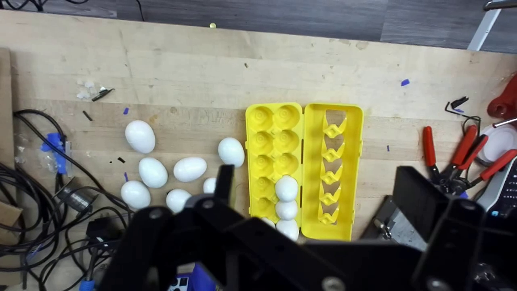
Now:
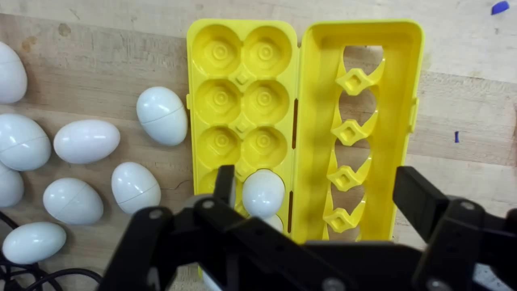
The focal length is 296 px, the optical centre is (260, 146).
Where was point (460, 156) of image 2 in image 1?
[390, 158]
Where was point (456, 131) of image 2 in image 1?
[388, 145]
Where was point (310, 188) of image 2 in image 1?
[311, 183]
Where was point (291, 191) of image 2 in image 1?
[301, 185]
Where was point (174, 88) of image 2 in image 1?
[235, 136]
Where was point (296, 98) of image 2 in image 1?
[302, 138]
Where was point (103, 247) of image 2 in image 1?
hidden
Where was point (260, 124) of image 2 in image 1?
[283, 152]
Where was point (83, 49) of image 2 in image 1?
[184, 118]
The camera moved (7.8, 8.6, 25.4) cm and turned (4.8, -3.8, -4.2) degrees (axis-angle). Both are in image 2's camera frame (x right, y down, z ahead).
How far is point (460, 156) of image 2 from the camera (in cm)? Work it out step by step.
Match in image 1: (390, 158)
Lens distortion: small
Without the rotation = (390, 158) rotated by (-4.8, 3.8, 4.2) degrees = (413, 194)
Disparity in x = 413 - 460 = -47 px
Pixels from centre = 413 - 260 = 153 px
Depth = (focal length · move right - pixels from centre · move ahead) / disparity = (296 · 7.8 - 153 · 25.4) / (-47) = (2308.8 - 3886.2) / (-47) = -1577.4 / (-47) = 33.6 cm
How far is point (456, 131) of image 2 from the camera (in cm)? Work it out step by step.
Match in image 1: (388, 145)
Lens distortion: small
Without the rotation = (388, 145) rotated by (-4.8, 3.8, 4.2) degrees = (411, 181)
Disparity in y = 181 - 131 = 50 px
Pixels from centre = 181 - 146 = 35 px
Depth = (focal length · move down - pixels from centre · move ahead) / disparity = (296 · 8.6 - 35 · 25.4) / 50 = (2545.6 - 889) / 50 = 1656.6 / 50 = 33.1 cm
